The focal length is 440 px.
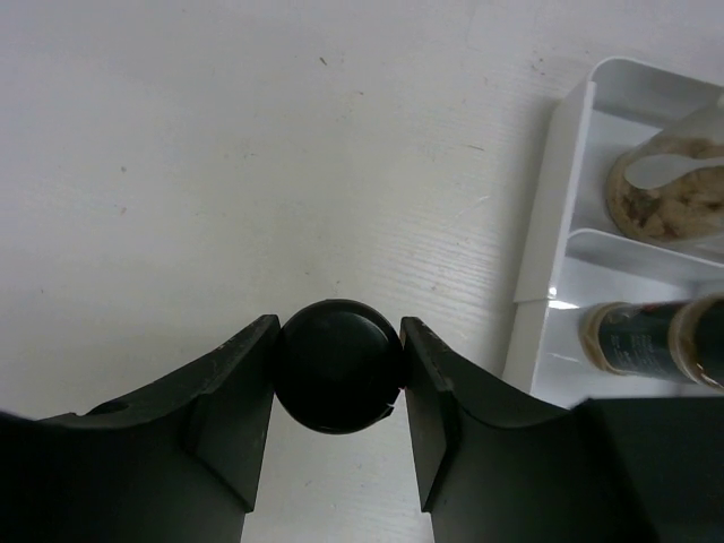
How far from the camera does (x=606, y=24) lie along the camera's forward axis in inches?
10.87

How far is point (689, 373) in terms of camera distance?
0.174m

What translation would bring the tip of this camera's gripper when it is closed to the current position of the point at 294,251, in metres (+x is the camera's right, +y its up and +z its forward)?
(-0.029, 0.031, 0.102)

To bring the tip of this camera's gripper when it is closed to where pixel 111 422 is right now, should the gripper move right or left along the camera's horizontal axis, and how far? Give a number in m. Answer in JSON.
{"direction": "left", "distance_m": 0.030}

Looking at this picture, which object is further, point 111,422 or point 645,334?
point 645,334

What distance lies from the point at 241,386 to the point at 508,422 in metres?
0.061

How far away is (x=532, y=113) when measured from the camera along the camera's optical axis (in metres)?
0.267

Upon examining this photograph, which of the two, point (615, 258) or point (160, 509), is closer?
point (160, 509)

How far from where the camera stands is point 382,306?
0.250m

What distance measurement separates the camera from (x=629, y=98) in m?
0.252

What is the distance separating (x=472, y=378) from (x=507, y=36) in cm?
25.9

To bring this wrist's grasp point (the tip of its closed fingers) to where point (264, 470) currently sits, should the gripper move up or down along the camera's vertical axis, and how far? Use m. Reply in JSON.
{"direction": "down", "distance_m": 0.088}

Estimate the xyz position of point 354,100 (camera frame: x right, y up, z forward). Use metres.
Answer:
(0.001, 0.106, 0.263)

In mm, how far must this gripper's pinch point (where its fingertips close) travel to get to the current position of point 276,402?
112

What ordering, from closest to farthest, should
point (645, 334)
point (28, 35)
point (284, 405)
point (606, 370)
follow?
1. point (284, 405)
2. point (645, 334)
3. point (606, 370)
4. point (28, 35)

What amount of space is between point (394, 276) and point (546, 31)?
0.184 m

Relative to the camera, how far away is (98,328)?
0.243m

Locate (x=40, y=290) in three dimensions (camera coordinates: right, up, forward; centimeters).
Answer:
(-17.5, -0.7, 24.4)

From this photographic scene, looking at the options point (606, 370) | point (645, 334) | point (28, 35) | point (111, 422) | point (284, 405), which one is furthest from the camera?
point (28, 35)

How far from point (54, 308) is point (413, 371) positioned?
22.0 centimetres

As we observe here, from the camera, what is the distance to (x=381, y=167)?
259 mm

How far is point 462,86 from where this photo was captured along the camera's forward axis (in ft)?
0.876

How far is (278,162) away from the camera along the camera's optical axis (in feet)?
0.843

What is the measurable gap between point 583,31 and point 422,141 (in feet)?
0.421

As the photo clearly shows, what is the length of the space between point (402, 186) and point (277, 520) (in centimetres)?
19.8

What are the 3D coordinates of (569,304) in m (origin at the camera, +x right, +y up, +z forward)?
(0.124, -0.015, 0.251)

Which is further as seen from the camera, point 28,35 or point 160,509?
point 28,35
